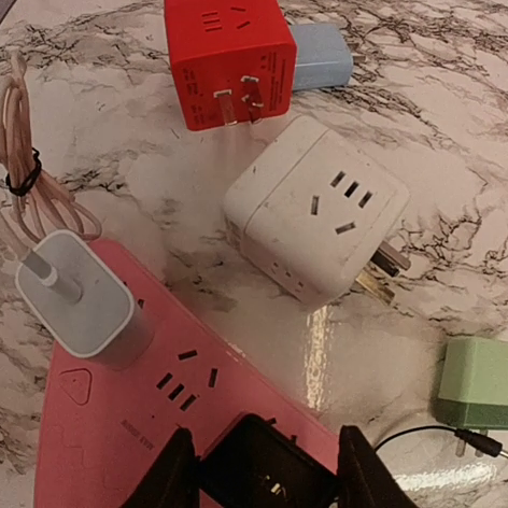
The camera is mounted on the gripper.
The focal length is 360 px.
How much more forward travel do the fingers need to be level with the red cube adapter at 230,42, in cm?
11.1 centimetres
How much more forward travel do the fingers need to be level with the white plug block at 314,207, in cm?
6.3 centimetres
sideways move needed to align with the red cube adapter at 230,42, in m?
0.017 metres to the left
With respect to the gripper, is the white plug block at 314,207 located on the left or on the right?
right
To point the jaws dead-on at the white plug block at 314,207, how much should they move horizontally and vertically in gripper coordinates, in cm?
1.7 centimetres to the right, 5.0 centimetres up
